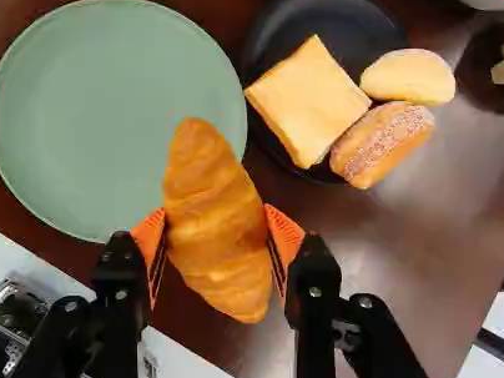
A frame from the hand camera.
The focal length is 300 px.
How wide must the gripper open to fit around the croissant at [211, 200]? No need to be exact.
Answer: 2 in.
Work out how long the sugared bun at [392, 129] is.
A. 5 in
B. 9 in
Answer: A.
Give the depth of the black plate at [352, 25] relative to the camera.
A. 24 in
B. 38 in
C. 15 in
Answer: C.
Would the sugared bun at [392, 129] go between two walls 3 in apart?
A. No
B. Yes
Answer: B.
Measure longest side of the croissant at [211, 200].
A. 3 in
B. 5 in
Answer: B.
What's the depth to the sugared bun at [392, 129]?
A. 48 in
B. 31 in
C. 20 in
D. 13 in
Answer: D.
Which is farther from the spot the photo was taken from, the croissant at [211, 200] or the bare green plate at [92, 90]?
A. the bare green plate
B. the croissant
Answer: A.
